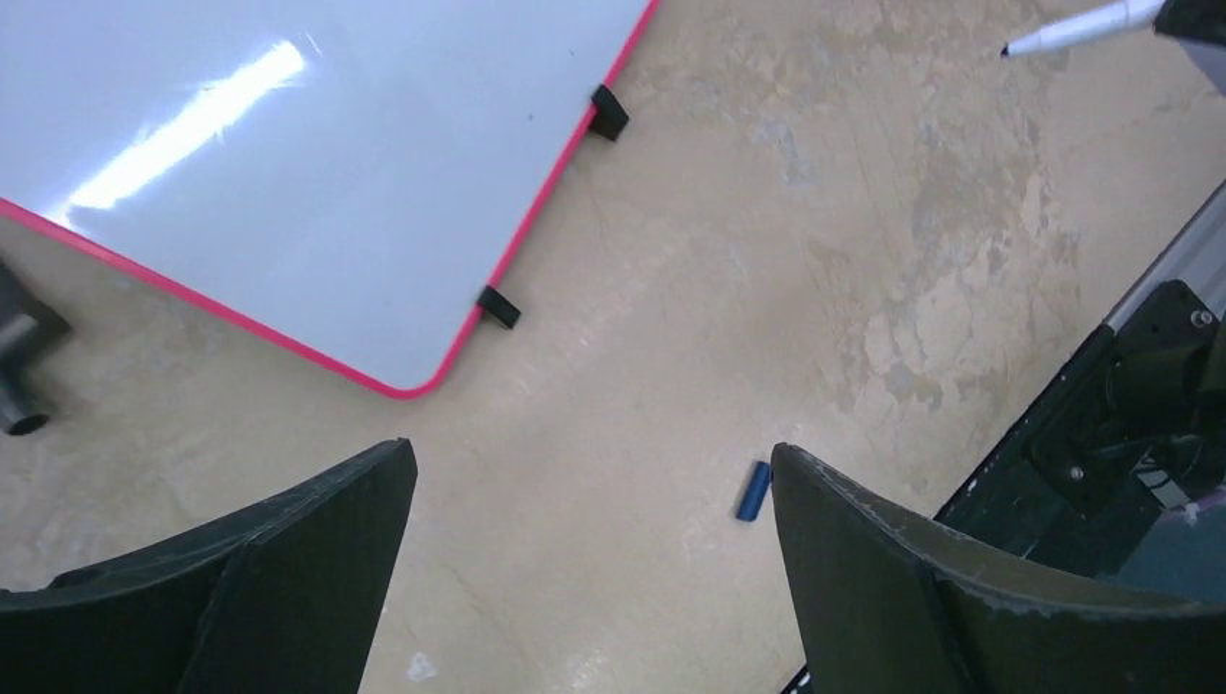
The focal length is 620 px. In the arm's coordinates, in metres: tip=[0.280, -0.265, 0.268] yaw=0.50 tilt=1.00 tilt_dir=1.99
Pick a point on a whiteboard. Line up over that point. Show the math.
Whiteboard: at (295, 155)
Where the gripper would land: (551, 449)
Offset right in the image ≈ -0.133 m
Offset up in the image ≈ 0.142 m
Image right, in the arm's axes = (cos(yaw), sin(yaw)) = (cos(0.50), sin(0.50)) = (0.878, 0.479)
Image up, in the arm's axes = (-sin(yaw), cos(yaw)) = (-0.479, 0.878)
Move = offset right × image right + offset up × image up = -0.133 × (0.878, 0.479) + 0.142 × (-0.479, 0.878) = (-0.185, 0.061) m
Target = tip + move = (0.280, -0.265) + (-0.185, 0.061) = (0.095, -0.204) m
Distance to move = √((-0.185)² + 0.061²) = 0.195 m
Lined up already (within 0.02 m)? 0.195 ≥ 0.02, so no
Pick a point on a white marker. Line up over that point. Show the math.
White marker: at (1066, 32)
Where the gripper would land: (551, 449)
Offset right in the image ≈ 0.142 m
Offset up in the image ≈ 0.127 m
Image right, in the arm's axes = (cos(yaw), sin(yaw)) = (cos(0.50), sin(0.50)) = (0.878, 0.479)
Image up, in the arm's axes = (-sin(yaw), cos(yaw)) = (-0.479, 0.878)
Move = offset right × image right + offset up × image up = 0.142 × (0.878, 0.479) + 0.127 × (-0.479, 0.878) = (0.064, 0.180) m
Target = tip + move = (0.280, -0.265) + (0.064, 0.180) = (0.344, -0.085) m
Distance to move = √(0.064² + 0.180²) = 0.191 m
Lined up already (within 0.02 m)? 0.191 ≥ 0.02, so no
